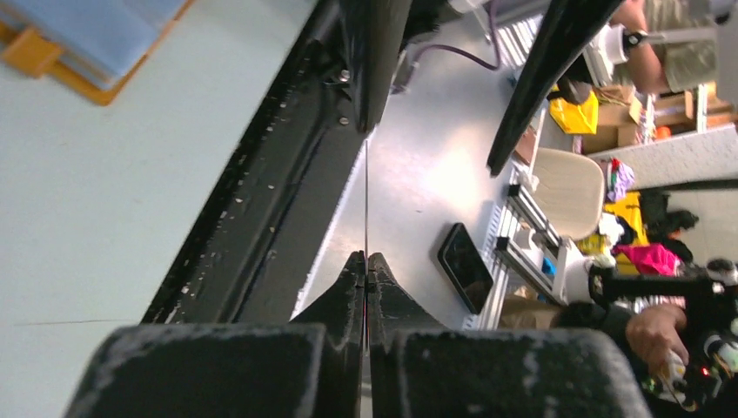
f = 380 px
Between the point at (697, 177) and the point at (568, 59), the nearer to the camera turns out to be the point at (568, 59).
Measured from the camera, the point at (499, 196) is 0.75 m away.
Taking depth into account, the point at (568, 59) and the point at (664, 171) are 4.38 m apart.
